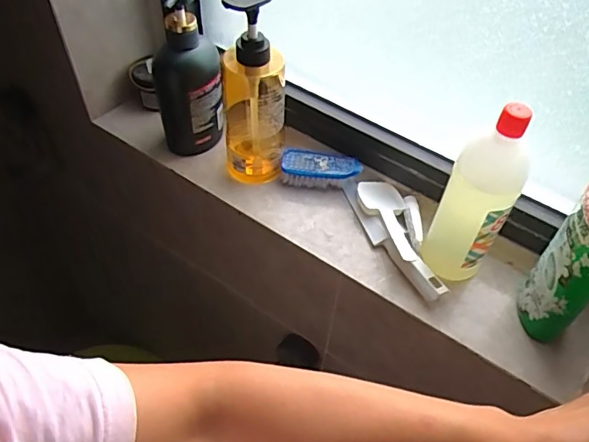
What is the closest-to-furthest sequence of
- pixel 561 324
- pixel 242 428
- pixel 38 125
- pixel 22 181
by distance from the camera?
pixel 242 428 < pixel 561 324 < pixel 38 125 < pixel 22 181

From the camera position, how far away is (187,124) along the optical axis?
1.981 ft

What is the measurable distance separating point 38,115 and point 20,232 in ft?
0.813

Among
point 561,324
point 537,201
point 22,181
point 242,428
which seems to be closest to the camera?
point 242,428

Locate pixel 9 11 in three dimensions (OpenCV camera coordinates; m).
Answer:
(-0.346, -0.255, 0.622)

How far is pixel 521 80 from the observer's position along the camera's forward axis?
45.3 centimetres

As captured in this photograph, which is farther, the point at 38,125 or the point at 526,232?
the point at 38,125

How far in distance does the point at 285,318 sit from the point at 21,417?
0.469 metres

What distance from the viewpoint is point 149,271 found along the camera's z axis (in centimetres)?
85.4

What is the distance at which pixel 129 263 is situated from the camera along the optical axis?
880mm

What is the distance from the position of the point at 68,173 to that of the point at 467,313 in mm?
633

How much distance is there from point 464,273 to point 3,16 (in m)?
0.629

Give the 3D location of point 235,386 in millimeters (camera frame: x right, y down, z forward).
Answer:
(-35, 100, 310)

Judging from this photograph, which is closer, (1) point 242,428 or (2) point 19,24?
(1) point 242,428

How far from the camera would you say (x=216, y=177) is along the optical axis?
0.615 metres

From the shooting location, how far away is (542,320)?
47.6 centimetres

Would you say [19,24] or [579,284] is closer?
[579,284]

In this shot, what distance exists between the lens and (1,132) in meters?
0.798

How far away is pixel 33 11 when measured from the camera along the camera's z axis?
594 mm

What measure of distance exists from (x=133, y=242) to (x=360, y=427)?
627 mm

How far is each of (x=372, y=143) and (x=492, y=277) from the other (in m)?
0.202

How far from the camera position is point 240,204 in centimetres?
58.3

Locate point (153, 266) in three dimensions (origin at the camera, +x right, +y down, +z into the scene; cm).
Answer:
(-23.1, 7.5, 84.2)
